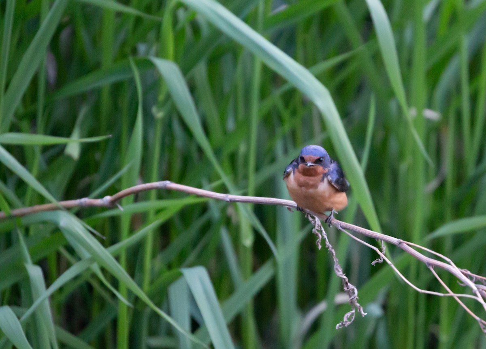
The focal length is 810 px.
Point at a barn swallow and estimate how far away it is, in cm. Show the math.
Position in the image: (316, 181)
Opposite edges: (299, 154), (335, 210)
Apparent span = √((335 - 299)² + (210 - 154)²) = 67 px
Physical span ≈ 6.6 cm
Distance from the camera = focal length · physical span / apparent span = 810 · 6.6 / 67 = 79.8 cm
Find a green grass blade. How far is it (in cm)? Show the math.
Position in the image: (198, 131)
Opposite edges: (158, 58), (275, 257)
Apparent span = √((275 - 158)² + (257 - 58)²) = 231 px
Physical span ≈ 24.6 cm
Distance from the camera = focal length · physical span / apparent span = 810 · 24.6 / 231 = 86.3 cm
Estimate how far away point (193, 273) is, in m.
0.91
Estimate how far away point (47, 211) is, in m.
0.86
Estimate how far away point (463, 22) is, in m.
1.00
